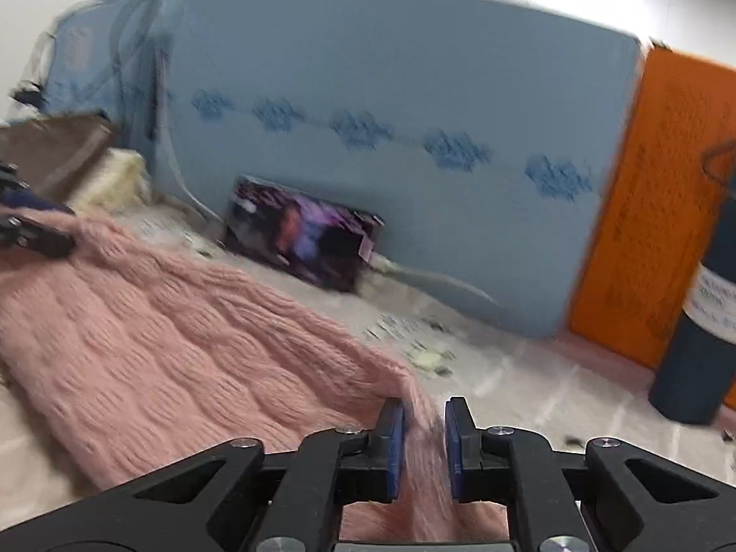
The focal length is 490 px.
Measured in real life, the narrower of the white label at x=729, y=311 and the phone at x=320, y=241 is the white label.
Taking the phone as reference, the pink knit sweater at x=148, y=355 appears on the left side in the photo.
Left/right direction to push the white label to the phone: left.
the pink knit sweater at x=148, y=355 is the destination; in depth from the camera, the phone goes closer
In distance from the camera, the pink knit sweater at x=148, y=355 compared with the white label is closer.
